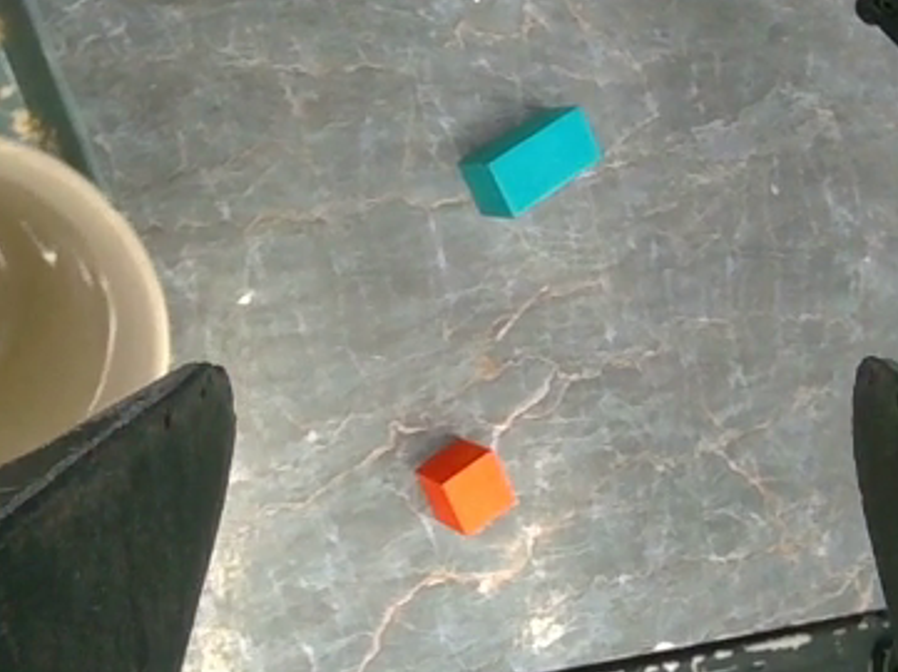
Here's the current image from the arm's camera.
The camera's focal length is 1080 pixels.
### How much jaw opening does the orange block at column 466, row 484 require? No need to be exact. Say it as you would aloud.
three centimetres

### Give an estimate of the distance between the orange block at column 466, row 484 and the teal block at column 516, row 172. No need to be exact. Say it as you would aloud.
twelve centimetres

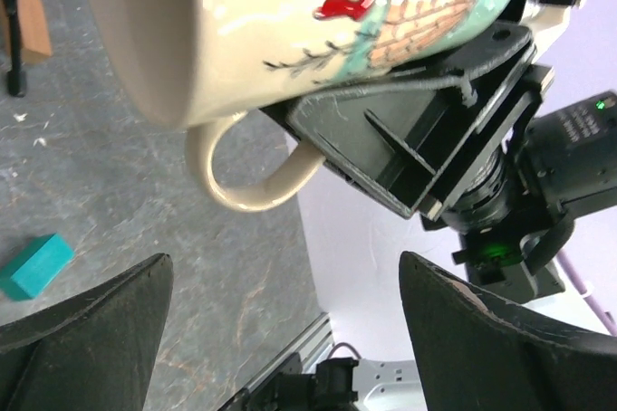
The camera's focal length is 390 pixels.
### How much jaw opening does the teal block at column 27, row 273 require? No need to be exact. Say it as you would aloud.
three centimetres

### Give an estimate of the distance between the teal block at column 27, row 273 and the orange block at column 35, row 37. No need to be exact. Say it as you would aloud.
twenty centimetres

